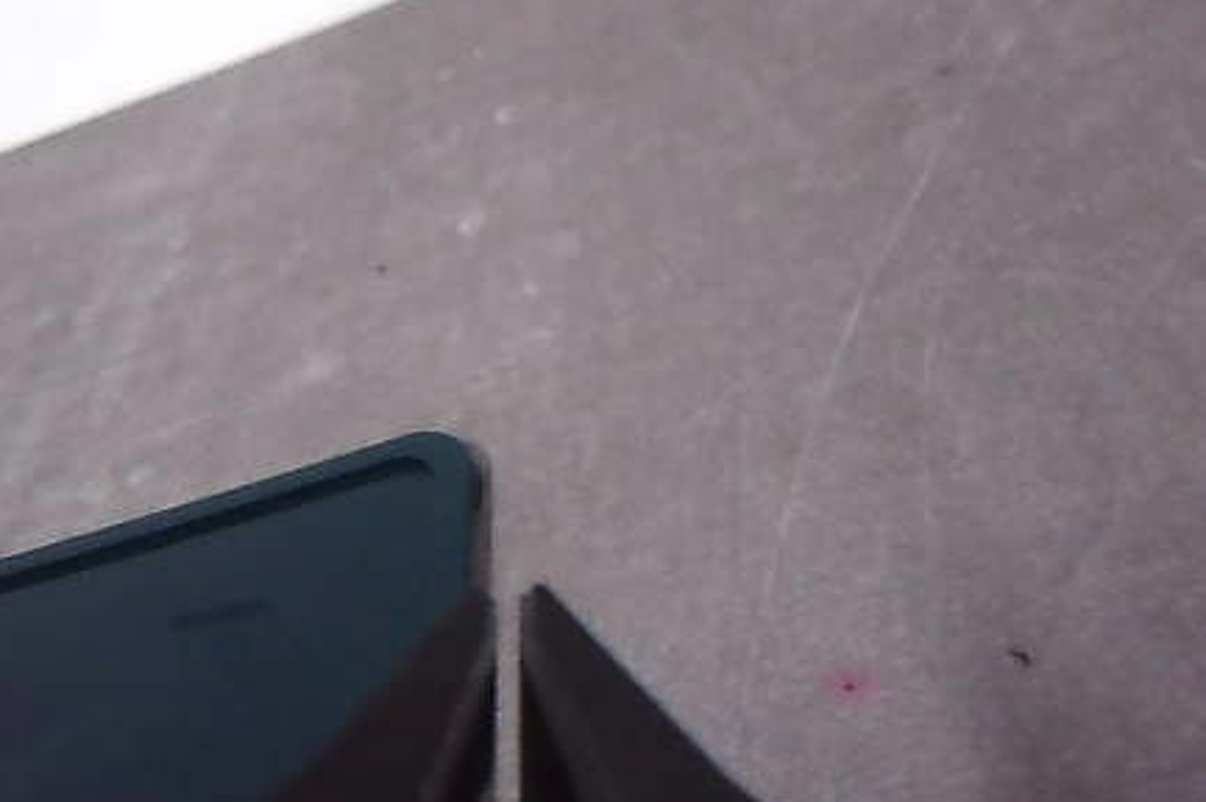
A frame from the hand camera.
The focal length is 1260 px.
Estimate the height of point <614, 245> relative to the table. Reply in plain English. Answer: It's 0.0 centimeters up.
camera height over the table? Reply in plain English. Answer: It's 25.0 centimeters up.
